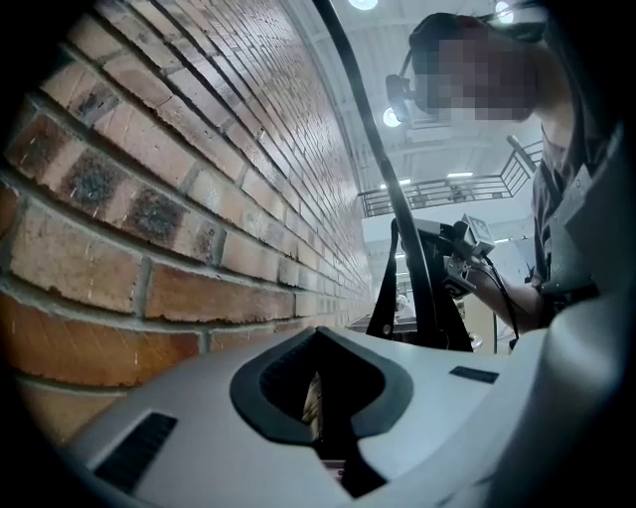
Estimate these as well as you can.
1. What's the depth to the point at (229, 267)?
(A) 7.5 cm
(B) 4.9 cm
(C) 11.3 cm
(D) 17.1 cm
D
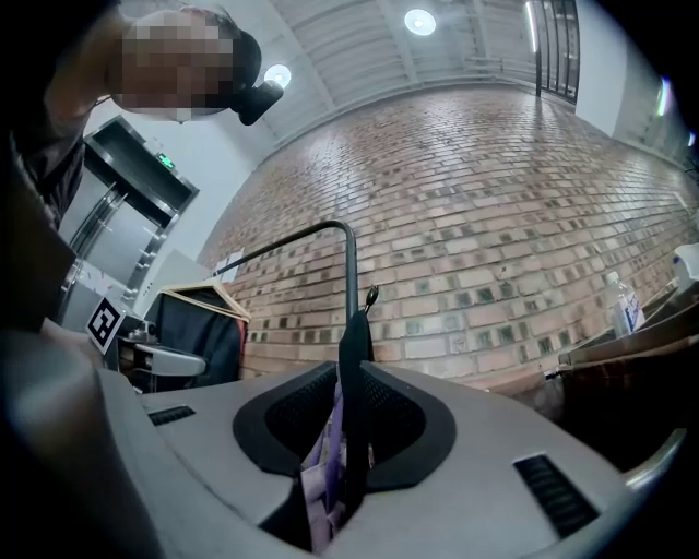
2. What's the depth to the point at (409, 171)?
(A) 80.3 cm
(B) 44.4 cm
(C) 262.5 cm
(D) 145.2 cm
A
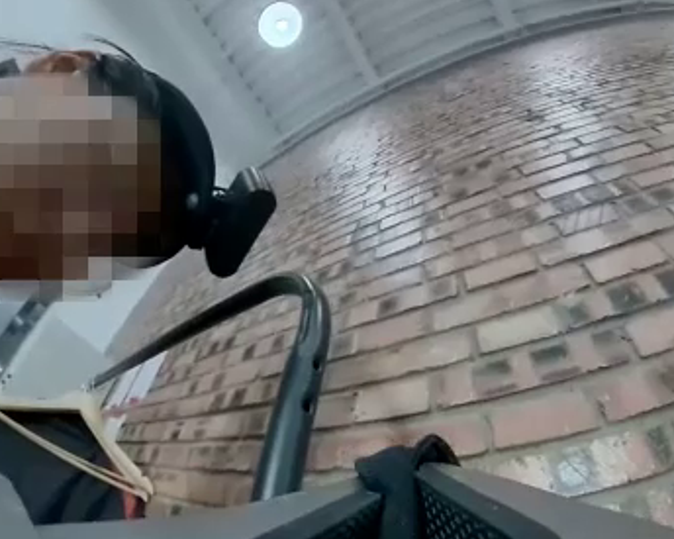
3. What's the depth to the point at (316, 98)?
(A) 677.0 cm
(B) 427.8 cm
B
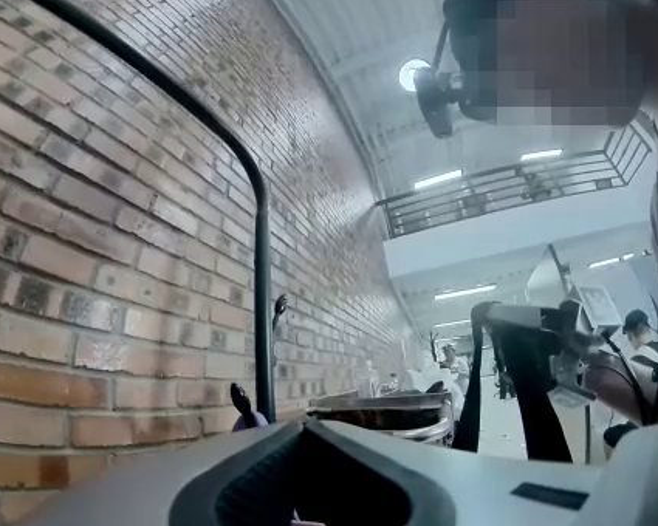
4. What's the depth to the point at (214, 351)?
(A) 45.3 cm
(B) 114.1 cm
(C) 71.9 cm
A
